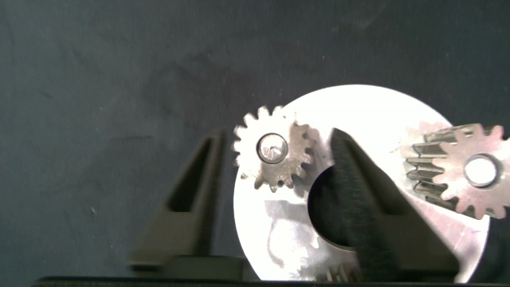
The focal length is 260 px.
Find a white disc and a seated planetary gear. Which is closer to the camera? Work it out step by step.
White disc: at (366, 119), depth ≈ 14.3 cm
Seated planetary gear: at (273, 149), depth ≈ 11.8 cm
Depths: 11.8 < 14.3
Answer: seated planetary gear
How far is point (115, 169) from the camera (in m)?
0.170
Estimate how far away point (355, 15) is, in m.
0.153
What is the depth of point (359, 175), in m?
0.093
